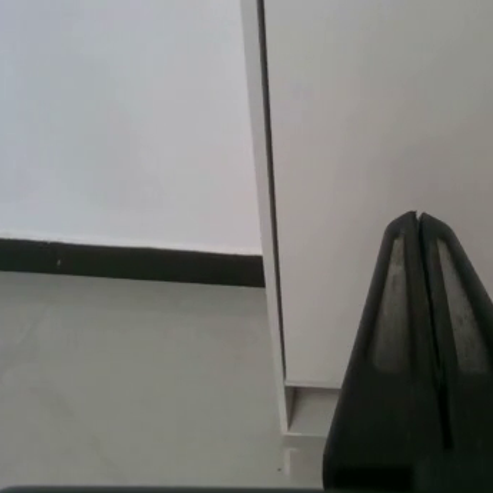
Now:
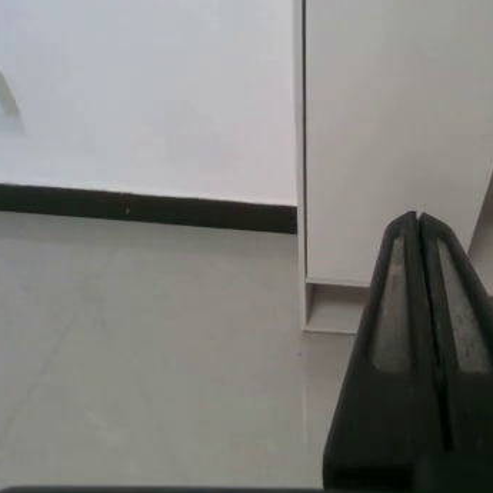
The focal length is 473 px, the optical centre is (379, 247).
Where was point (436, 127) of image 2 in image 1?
[482, 189]
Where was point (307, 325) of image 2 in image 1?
[289, 430]
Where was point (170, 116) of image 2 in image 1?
[101, 146]
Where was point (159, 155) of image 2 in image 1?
[91, 195]
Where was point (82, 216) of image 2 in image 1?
[0, 269]
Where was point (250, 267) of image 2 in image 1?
[216, 339]
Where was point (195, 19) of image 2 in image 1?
[120, 13]
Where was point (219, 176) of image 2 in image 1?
[173, 221]
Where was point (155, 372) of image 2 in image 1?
out of view
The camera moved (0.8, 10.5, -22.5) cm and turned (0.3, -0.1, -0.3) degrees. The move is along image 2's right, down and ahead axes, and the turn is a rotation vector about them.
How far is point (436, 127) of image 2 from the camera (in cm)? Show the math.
In image 1: (482, 189)
Lens distortion: small
With the camera's turn undone = (482, 189) rotated by (-0.3, 0.1, 0.3) degrees = (483, 192)
Parallax in y = 192 - 127 = 65 px
Pixels from centre = 192 - 247 = -55 px
Depth = (focal length * move down - pixels from centre * move ahead) / parallax = (473 * 10.5 - (-55) * (-22.5)) / 65 = (4966.5 - 1237.5) / 65 = 3729 / 65 = 57.4 cm
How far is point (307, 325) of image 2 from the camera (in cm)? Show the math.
In image 1: (289, 430)
Lens distortion: small
With the camera's turn undone = (289, 430) rotated by (-0.3, 0.1, 0.3) degrees = (289, 432)
Parallax in y = 432 - 325 = 107 px
Pixels from centre = 432 - 247 = 185 px
Depth = (focal length * move down - pixels from centre * move ahead) / parallax = (473 * 10.5 - 185 * (-22.5)) / 107 = (4966.5 - (-4162.5)) / 107 = 9129 / 107 = 85.3 cm
